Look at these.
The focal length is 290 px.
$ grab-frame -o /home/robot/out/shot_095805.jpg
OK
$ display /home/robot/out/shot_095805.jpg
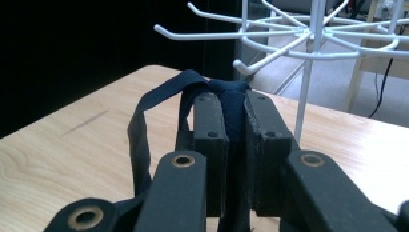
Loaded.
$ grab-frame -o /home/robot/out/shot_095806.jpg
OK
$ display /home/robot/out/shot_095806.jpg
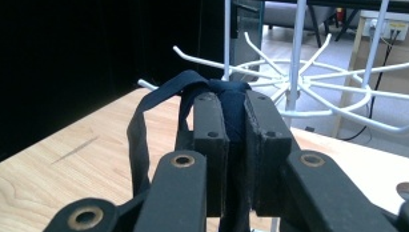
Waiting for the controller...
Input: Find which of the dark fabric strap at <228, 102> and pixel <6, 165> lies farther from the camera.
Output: Pixel <6, 165>.
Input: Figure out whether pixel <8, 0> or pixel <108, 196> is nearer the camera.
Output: Pixel <108, 196>.
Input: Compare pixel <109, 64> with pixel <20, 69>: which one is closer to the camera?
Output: Pixel <20, 69>.
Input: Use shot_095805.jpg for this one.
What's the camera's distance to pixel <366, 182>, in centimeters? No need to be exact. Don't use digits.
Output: Thirty-five centimetres.
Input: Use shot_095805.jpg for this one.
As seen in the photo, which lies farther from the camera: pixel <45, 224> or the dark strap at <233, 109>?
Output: Pixel <45, 224>.
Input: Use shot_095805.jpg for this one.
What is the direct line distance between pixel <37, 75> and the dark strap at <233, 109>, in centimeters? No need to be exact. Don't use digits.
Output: One hundred twenty-one centimetres.
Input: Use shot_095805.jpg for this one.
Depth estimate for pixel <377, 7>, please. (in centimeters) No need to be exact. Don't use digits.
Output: One hundred twenty-three centimetres.
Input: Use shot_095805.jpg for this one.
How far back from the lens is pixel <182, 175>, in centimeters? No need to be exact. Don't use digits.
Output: Seven centimetres.
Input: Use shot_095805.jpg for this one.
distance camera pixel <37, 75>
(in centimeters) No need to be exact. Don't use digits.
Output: One hundred eleven centimetres.
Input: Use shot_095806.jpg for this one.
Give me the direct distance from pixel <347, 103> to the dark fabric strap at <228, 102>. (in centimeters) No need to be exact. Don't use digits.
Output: One hundred sixty-one centimetres.
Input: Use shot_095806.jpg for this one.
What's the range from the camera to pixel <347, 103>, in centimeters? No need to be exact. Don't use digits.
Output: One hundred fifty-three centimetres.
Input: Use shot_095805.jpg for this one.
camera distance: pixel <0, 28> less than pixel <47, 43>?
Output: Yes.
